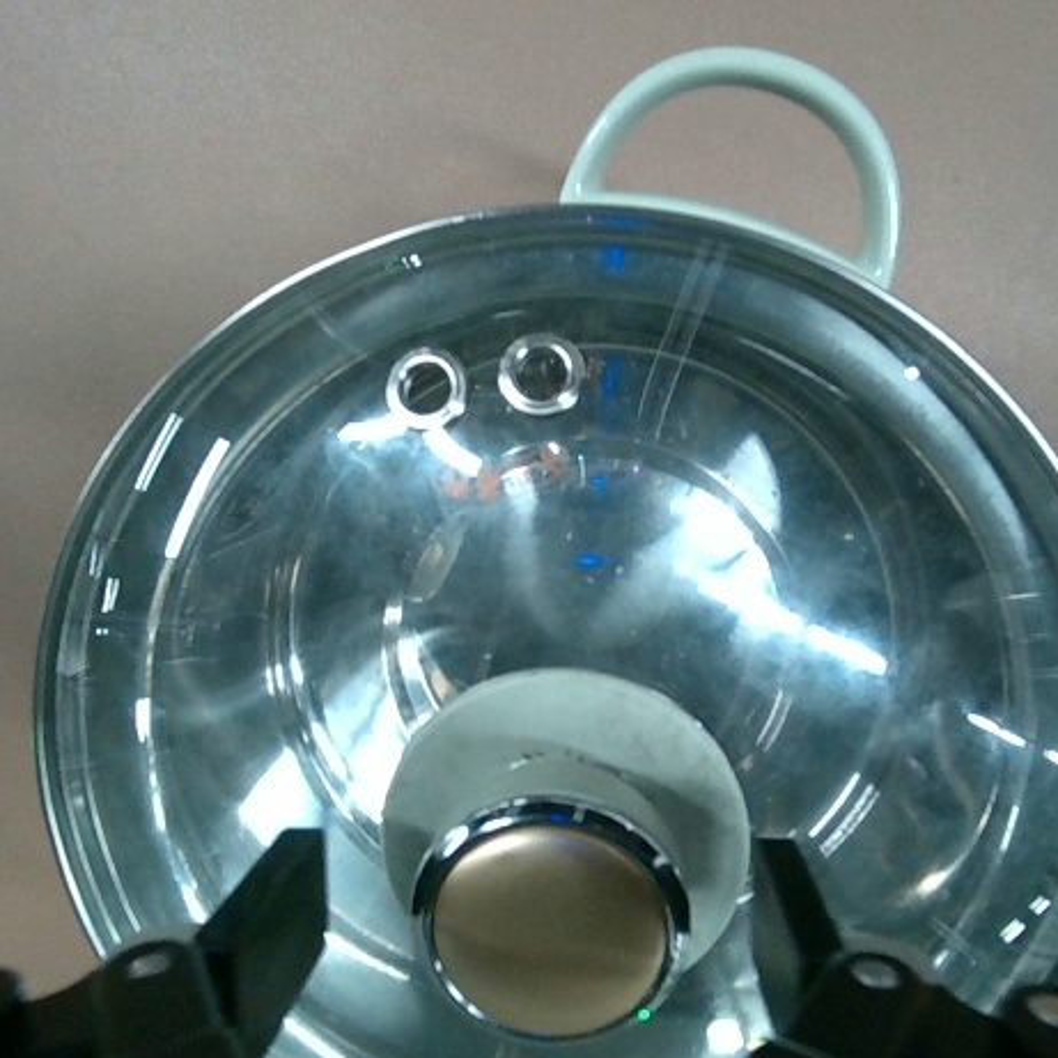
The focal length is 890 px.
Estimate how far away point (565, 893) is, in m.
0.136
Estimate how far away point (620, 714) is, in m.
0.153
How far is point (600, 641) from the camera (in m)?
0.203
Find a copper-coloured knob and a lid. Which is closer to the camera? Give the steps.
Copper-coloured knob: pixel (554, 926), depth ~ 13.7 cm
Lid: pixel (588, 554), depth ~ 20.0 cm
Compare the depths: 13.7 < 20.0
Closer to the camera: copper-coloured knob
